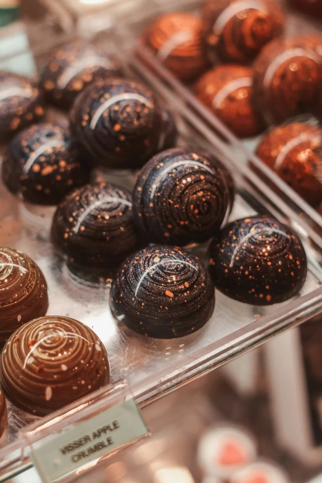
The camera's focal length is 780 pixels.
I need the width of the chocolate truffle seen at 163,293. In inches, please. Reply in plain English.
The chocolate truffle seen at 163,293 measures 1.1 in across.
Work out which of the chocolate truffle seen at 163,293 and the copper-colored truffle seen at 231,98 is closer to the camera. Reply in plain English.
Comparing the chocolate truffle seen at 163,293 and the copper-colored truffle seen at 231,98, the smaller distance from the camera belongs to the chocolate truffle.
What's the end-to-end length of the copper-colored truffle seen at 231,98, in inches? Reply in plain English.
At its longest, the copper-colored truffle seen at 231,98 measures roughly 1.1 in.
